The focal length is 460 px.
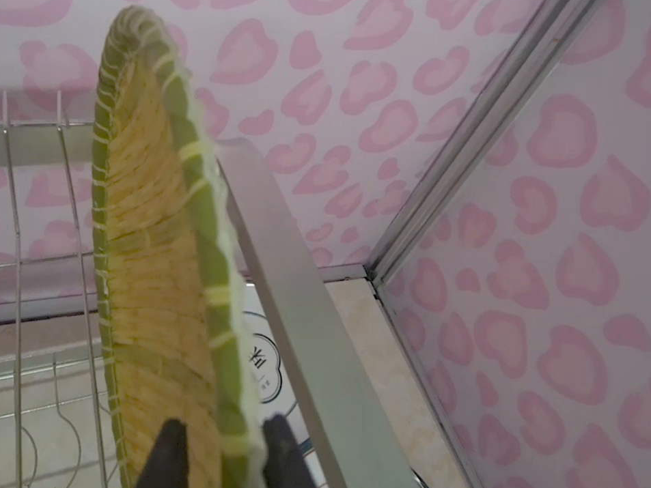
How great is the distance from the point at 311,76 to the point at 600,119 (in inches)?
10.81

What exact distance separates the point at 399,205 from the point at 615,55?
0.28 meters

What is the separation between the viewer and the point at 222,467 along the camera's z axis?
71mm

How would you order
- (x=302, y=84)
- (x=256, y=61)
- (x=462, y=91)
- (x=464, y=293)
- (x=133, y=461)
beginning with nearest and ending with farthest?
(x=133, y=461) < (x=256, y=61) < (x=302, y=84) < (x=462, y=91) < (x=464, y=293)

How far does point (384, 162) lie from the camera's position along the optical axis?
1.931 ft

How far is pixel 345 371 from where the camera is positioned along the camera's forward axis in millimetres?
139

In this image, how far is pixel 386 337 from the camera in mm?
679

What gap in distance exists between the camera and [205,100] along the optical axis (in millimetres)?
408

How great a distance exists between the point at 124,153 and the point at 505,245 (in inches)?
20.74

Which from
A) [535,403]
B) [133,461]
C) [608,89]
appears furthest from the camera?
[535,403]

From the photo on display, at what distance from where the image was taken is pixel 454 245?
0.66 metres

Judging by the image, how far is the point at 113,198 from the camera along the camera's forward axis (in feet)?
0.55

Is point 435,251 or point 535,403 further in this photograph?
point 435,251

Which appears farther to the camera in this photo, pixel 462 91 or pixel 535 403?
pixel 535 403

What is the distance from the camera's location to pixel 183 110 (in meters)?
0.08

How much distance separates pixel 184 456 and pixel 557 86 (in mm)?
536

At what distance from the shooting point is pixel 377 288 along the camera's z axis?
2.532 ft

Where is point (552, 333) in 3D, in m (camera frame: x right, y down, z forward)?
(0.229, 0.083, 0.568)

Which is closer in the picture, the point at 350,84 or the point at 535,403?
the point at 350,84

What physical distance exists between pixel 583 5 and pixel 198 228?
50.3 cm

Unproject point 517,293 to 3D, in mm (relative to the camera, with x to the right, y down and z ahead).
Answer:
(208, 47, 597)

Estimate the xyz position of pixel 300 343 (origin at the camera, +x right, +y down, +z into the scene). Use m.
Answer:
(-0.009, 0.026, 0.138)

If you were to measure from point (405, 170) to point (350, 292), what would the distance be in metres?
0.19
